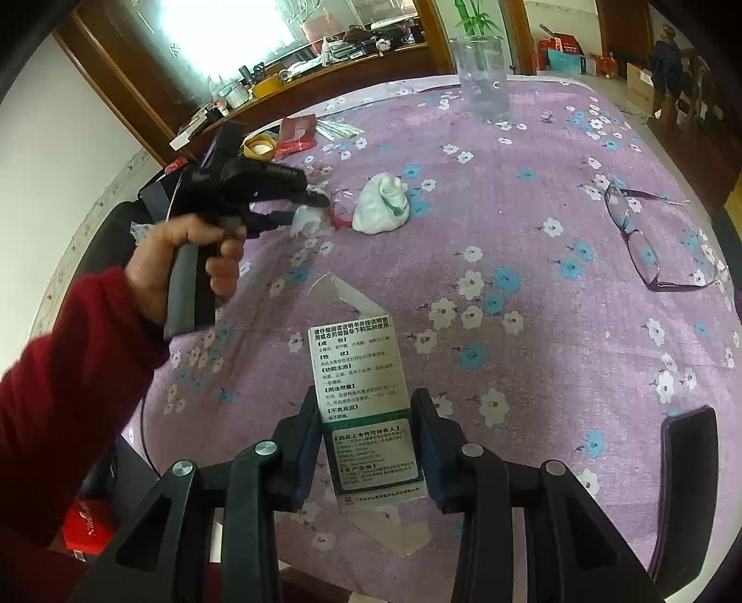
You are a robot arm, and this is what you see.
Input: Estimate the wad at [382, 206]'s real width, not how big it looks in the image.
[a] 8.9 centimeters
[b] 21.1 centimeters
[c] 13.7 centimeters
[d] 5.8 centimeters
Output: [d] 5.8 centimeters
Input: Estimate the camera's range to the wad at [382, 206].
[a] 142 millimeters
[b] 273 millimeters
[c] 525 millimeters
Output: [b] 273 millimeters
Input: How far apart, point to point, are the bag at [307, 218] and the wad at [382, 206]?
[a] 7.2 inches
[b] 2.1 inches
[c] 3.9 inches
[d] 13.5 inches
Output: [c] 3.9 inches
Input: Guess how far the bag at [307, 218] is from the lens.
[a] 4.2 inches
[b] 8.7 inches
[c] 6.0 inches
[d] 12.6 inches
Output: [d] 12.6 inches
